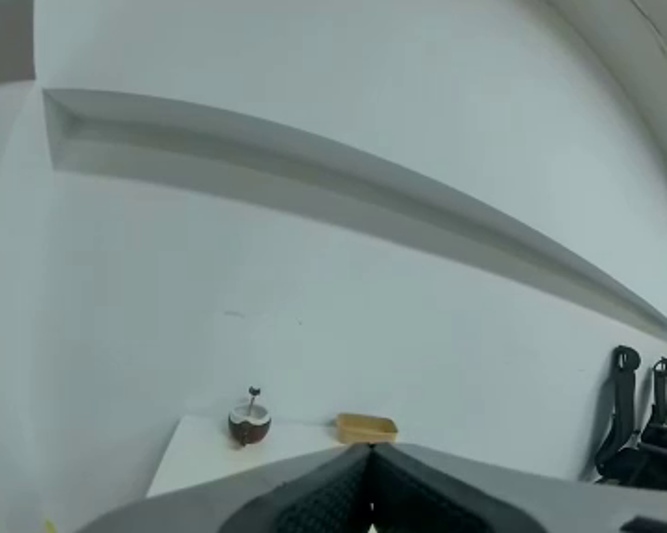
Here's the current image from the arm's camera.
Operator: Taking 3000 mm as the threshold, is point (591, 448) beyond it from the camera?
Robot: no
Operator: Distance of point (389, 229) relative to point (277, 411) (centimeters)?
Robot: 63.4 cm
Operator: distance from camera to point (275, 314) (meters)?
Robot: 0.750 m
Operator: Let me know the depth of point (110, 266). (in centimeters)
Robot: 64.9 cm
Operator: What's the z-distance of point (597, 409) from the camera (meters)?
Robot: 1.198 m
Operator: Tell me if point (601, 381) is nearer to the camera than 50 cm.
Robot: no
